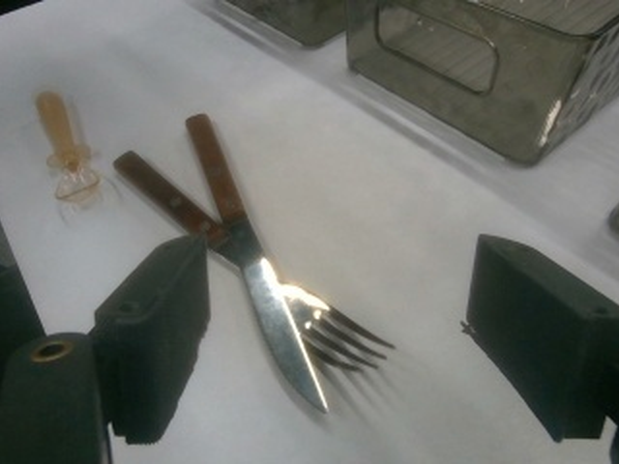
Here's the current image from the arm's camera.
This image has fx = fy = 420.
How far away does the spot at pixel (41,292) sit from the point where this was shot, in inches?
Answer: roughly 8.5 inches
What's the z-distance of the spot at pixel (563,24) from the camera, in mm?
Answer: roughly 310 millimeters
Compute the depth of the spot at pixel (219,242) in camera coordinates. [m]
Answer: roughly 0.215 meters
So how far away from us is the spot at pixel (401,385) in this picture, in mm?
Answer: roughly 172 millimeters
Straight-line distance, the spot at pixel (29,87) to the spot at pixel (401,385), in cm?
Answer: roughly 35.5 centimeters
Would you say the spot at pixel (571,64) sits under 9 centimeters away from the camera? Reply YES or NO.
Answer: NO
